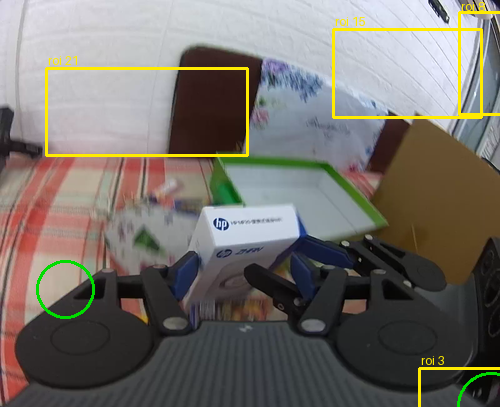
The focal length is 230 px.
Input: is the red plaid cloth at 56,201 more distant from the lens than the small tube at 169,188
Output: No
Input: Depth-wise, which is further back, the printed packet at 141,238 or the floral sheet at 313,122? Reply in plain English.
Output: My answer is the floral sheet.
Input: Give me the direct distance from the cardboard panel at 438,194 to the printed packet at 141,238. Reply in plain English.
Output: About 46.2 centimetres apart.
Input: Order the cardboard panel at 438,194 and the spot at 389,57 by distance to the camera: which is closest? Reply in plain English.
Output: The cardboard panel at 438,194 is closest.
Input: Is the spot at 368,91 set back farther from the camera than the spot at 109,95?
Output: Yes
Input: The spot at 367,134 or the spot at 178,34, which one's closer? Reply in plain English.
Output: Pretty sure it's the spot at 178,34.
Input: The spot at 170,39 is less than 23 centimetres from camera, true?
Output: No
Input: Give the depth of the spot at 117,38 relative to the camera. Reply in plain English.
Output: I'd estimate 31.0 centimetres.
